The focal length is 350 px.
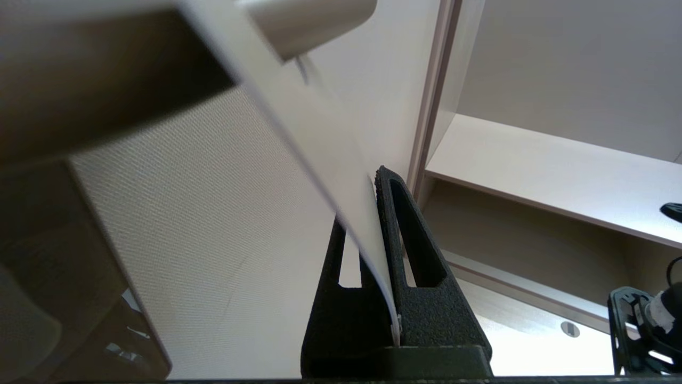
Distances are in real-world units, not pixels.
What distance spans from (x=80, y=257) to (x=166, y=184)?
0.059m

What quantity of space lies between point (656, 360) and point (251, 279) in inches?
22.44

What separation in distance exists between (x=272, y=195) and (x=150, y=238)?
135mm

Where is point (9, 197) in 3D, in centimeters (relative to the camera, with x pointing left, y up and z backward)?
(13.5, 0.0, -14.0)

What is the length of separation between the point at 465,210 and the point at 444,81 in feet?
2.135

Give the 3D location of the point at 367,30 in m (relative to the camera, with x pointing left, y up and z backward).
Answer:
(-0.032, 0.212, -0.443)

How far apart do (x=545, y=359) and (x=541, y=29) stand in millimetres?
1034

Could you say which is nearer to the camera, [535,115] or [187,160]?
[187,160]

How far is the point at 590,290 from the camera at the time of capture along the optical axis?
3.827ft

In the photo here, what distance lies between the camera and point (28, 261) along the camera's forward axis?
0.152 m

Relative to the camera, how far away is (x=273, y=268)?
37.4 centimetres

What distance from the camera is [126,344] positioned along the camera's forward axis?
212 millimetres

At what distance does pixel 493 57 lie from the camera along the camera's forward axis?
4.039ft

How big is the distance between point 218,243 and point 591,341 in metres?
1.260

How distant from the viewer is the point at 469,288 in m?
1.195

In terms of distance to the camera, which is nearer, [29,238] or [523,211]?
[29,238]

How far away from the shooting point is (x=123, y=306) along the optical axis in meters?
0.204

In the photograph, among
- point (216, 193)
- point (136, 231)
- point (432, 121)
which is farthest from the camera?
point (432, 121)

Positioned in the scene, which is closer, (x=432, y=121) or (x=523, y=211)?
(x=432, y=121)

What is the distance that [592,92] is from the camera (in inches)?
45.38

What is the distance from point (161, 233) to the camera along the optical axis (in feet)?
0.718

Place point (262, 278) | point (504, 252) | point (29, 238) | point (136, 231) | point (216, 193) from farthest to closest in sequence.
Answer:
point (504, 252), point (262, 278), point (216, 193), point (136, 231), point (29, 238)

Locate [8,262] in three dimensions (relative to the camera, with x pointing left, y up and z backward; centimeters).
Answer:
(14.1, -2.8, -14.5)
